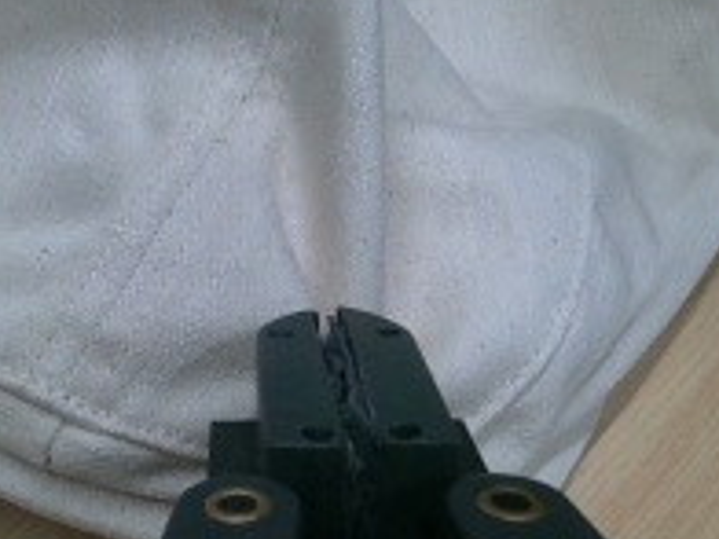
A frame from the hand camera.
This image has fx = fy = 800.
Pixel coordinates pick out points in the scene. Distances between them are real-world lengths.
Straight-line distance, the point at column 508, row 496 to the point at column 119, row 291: 66 mm.
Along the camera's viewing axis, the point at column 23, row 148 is 133 mm out.
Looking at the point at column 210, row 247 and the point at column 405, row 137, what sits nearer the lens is the point at column 210, row 247.
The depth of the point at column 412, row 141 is 169 mm.
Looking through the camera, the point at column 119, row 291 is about 114 mm away.
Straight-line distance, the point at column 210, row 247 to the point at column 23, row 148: 39 mm.
